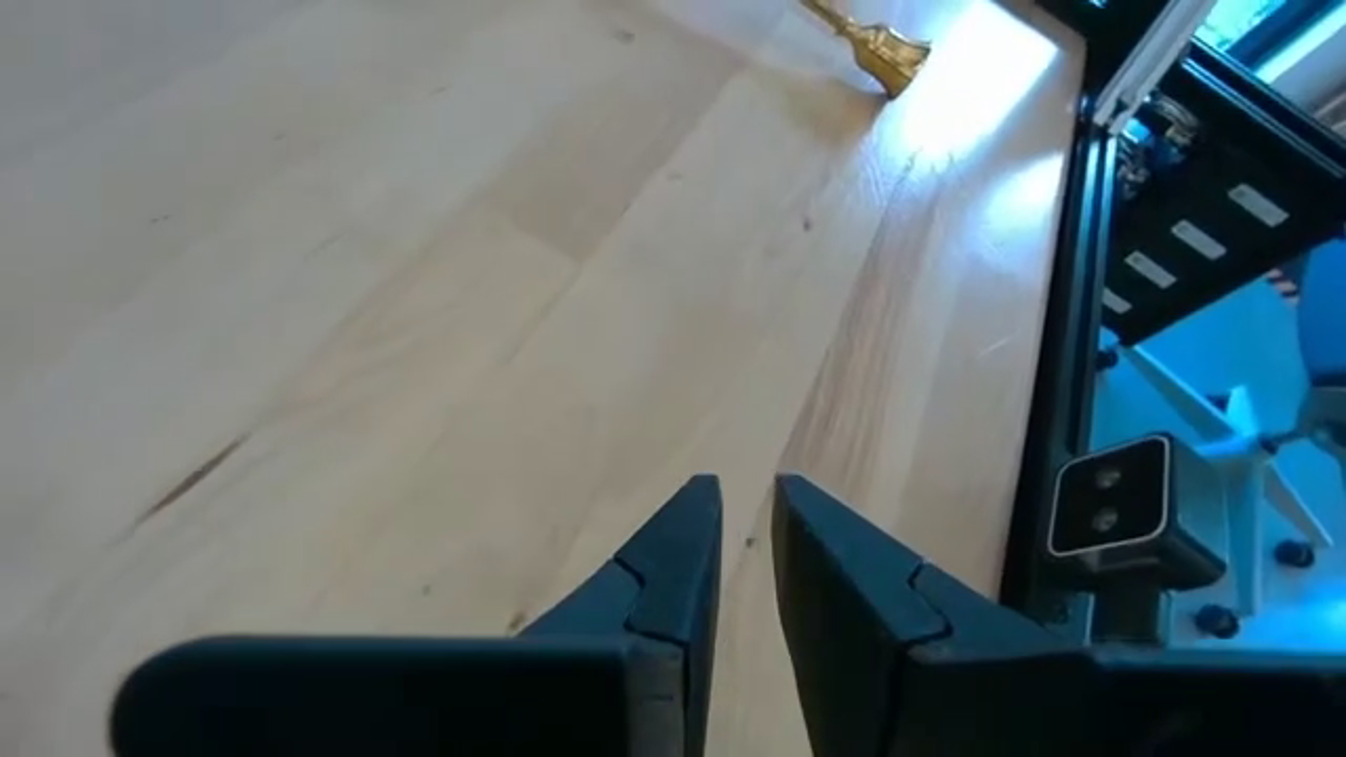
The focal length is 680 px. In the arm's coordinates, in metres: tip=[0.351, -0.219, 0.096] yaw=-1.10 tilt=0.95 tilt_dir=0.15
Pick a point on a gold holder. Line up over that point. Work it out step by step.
Gold holder: at (890, 55)
Spot straight below the gripper: (571, 622)
Error right in the image ≈ 0.124 m
Error up in the image ≈ 0.266 m
Image right, in the arm's axes = (cos(yaw), sin(yaw)) = (cos(-1.10), sin(-1.10)) = (0.454, -0.891)
Image up, in the arm's axes = (-sin(yaw), cos(yaw)) = (0.891, 0.454)
Move = error right × image right + error up × image up = 0.124 × (0.454, -0.891) + 0.266 × (0.891, 0.454) = (0.293, 0.010) m
New position = tip + move = (0.351, -0.219) + (0.293, 0.010) = (0.644, -0.209) m
Distance to move = √(0.293² + 0.010²) = 0.293 m
Lined up before the move (within 0.02 m)? 0.293 ≥ 0.02, so no
